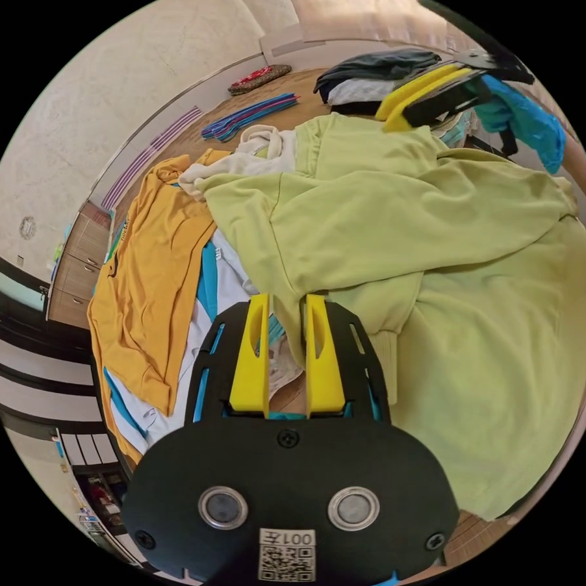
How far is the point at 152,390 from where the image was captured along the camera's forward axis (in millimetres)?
255

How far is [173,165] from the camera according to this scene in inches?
17.74

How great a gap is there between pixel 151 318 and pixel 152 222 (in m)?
0.254

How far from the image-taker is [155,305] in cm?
29.6

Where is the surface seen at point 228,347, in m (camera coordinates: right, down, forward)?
(-0.031, 0.026, 0.082)

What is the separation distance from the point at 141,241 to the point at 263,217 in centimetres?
37.6

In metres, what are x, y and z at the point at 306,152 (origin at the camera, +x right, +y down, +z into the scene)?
(0.026, -0.294, 0.316)

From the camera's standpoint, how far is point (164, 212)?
1.160ft

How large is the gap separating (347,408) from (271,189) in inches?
12.27

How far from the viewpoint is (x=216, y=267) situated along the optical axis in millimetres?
284

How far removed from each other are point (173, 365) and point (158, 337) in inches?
2.40

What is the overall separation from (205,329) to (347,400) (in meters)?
0.274

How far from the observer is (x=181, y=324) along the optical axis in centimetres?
28.9

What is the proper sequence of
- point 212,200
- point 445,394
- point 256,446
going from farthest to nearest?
point 212,200 → point 445,394 → point 256,446

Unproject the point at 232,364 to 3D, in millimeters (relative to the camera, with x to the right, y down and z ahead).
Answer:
(-26, 31, 74)

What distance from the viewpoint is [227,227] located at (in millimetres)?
275

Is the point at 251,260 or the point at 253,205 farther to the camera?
the point at 253,205

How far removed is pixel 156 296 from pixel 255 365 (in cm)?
34.3

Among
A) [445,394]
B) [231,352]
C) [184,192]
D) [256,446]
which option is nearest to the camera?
[256,446]

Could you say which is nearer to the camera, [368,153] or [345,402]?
[345,402]

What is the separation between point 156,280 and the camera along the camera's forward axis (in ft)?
1.053

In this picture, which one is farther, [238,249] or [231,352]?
[238,249]

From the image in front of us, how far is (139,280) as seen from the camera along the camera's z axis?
33.1 cm
